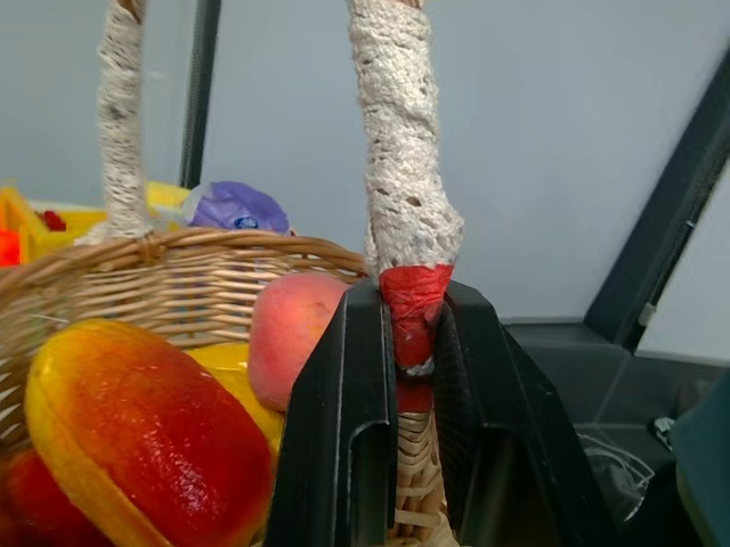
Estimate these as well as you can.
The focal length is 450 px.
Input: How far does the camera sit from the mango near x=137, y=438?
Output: About 5.3 in
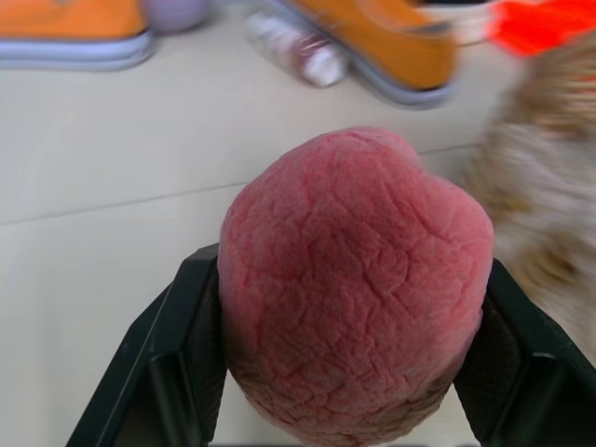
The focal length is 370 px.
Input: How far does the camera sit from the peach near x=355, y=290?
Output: About 2.4 in
